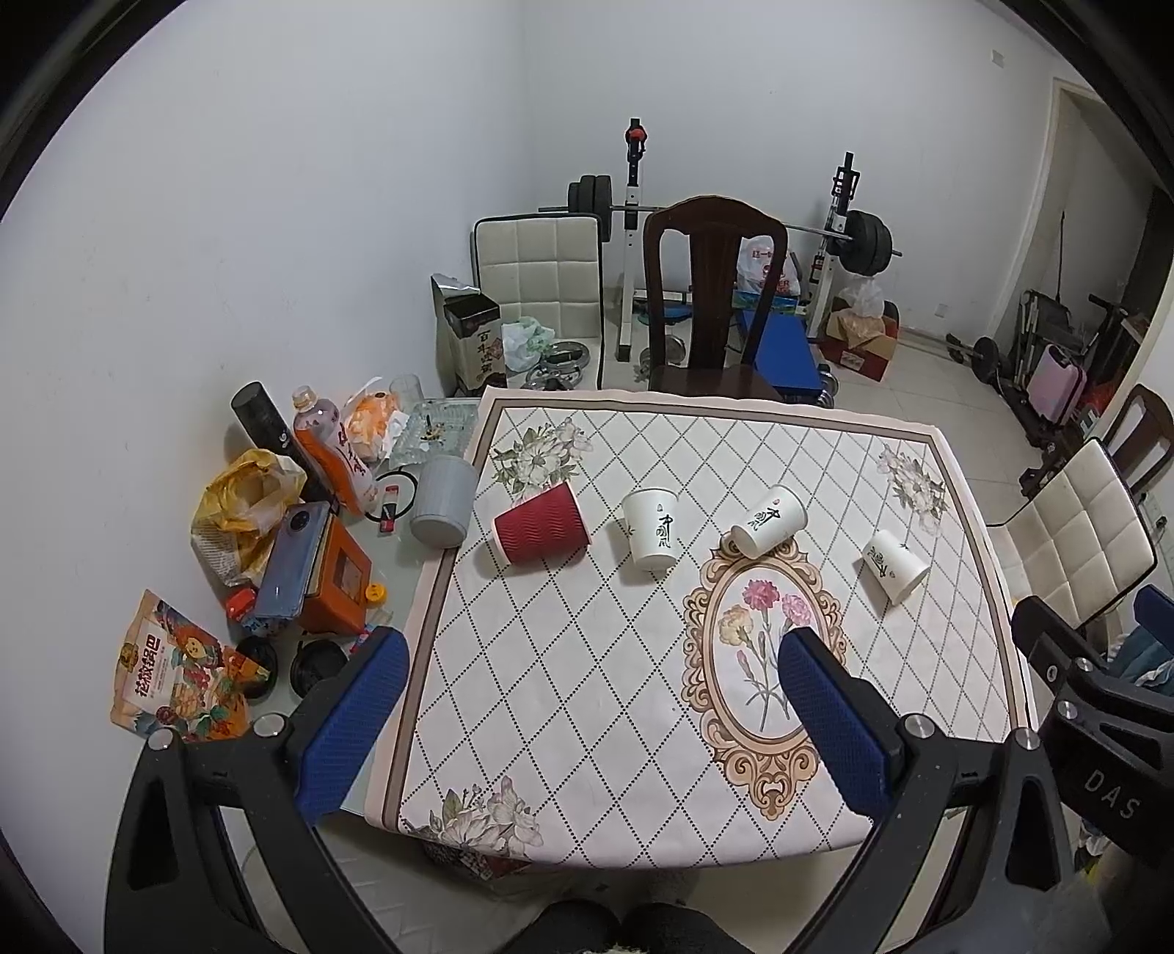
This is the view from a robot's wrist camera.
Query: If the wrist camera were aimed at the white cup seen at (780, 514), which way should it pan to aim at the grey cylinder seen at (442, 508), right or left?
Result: left
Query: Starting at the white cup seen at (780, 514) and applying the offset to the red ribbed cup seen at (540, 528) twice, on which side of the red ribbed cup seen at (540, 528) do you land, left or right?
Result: left
